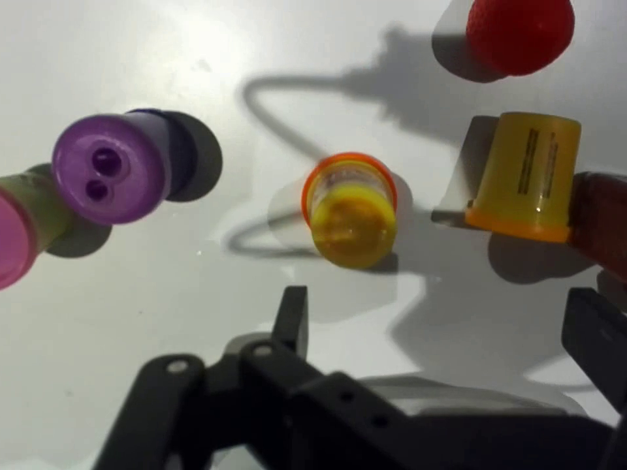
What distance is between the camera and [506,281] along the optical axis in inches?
10.76

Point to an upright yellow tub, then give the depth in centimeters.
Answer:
[352,221], 20.1 centimeters

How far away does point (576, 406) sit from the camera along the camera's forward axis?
0.299m

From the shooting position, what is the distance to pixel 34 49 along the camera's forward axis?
0.243 m

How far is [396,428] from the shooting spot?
82mm

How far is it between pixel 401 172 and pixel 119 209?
140 millimetres

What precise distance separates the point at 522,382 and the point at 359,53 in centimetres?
22.1

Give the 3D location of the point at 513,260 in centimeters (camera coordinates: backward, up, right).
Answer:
(-26.9, -1.5, 11.5)

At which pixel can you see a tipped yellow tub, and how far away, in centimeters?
(524,173), 21.3 centimeters

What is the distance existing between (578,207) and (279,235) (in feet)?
0.535

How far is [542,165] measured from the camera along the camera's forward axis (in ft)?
0.692

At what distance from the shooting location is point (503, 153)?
0.220 m

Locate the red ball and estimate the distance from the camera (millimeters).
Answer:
(518, 33), 197 millimeters

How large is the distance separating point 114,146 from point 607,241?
0.735 feet

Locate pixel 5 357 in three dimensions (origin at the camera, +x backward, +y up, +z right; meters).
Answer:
(-0.297, -0.072, -0.181)

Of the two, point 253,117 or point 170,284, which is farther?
point 170,284

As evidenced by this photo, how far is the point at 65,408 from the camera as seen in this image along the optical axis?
307mm

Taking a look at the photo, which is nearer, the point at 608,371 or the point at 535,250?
the point at 608,371

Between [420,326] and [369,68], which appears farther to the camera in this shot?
[420,326]

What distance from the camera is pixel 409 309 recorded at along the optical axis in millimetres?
281
